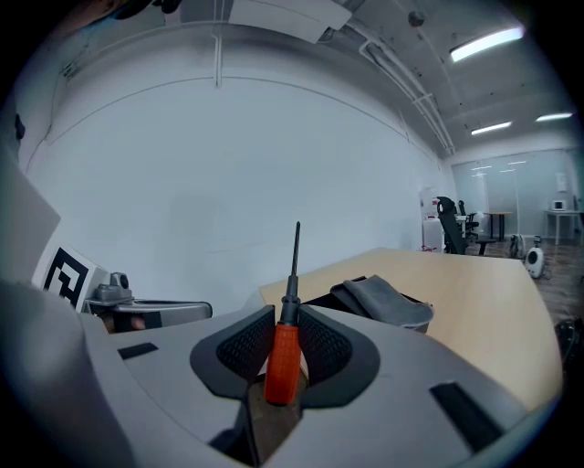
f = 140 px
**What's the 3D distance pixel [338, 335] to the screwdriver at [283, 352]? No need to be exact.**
About 0.06 metres, straight-line.

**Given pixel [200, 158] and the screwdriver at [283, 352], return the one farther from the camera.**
My answer is pixel [200, 158].

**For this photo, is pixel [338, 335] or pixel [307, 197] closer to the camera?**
It's pixel [338, 335].

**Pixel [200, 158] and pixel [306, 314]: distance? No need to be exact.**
Somewhere around 0.79 metres.

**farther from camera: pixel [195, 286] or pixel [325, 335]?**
Pixel [195, 286].

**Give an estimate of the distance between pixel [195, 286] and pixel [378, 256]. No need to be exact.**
Around 1.04 metres, point to point.

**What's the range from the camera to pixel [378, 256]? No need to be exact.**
The depth is 0.79 metres.

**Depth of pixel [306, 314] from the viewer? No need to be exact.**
0.09 metres or so.

